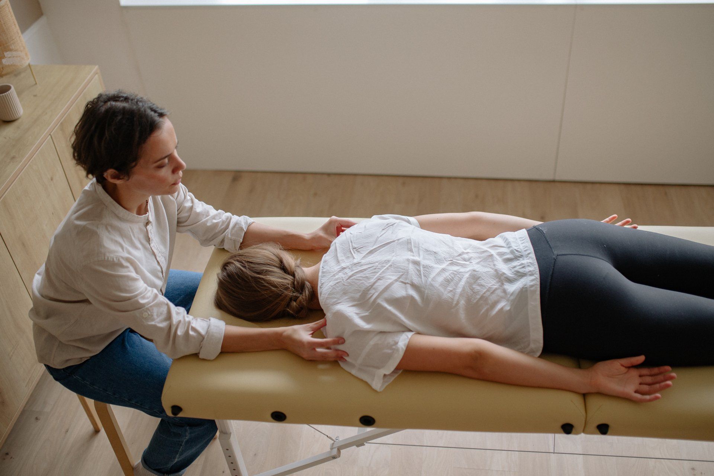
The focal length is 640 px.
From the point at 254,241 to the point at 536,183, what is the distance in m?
1.54

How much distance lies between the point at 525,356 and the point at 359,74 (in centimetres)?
161

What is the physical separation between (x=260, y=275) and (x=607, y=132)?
180cm

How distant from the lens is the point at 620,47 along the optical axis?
2.42 meters

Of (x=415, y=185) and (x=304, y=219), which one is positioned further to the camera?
(x=415, y=185)

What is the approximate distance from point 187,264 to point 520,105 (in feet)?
4.86

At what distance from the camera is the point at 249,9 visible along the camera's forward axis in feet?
8.21

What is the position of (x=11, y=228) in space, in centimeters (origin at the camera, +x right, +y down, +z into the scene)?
(-95, -3, 175)

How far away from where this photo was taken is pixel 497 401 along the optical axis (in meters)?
1.30

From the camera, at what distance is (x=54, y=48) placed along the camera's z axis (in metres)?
2.71

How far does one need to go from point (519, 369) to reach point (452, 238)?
37cm

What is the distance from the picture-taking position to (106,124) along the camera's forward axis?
4.21 ft

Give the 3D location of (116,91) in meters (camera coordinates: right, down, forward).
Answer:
(-0.51, -0.31, 1.35)

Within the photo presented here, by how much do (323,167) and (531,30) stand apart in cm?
107

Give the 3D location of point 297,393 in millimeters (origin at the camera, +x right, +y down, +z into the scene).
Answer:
(-125, 326, 1337)

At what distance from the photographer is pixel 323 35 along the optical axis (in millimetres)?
2531

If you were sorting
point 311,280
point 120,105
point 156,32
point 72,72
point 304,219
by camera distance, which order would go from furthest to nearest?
point 156,32
point 72,72
point 304,219
point 311,280
point 120,105

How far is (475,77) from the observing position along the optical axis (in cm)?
256

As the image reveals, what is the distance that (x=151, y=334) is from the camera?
4.47 feet

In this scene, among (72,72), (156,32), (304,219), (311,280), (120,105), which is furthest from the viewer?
(156,32)

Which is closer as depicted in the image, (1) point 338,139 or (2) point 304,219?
(2) point 304,219

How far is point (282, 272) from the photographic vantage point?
1.48 m

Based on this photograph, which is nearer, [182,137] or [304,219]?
[304,219]
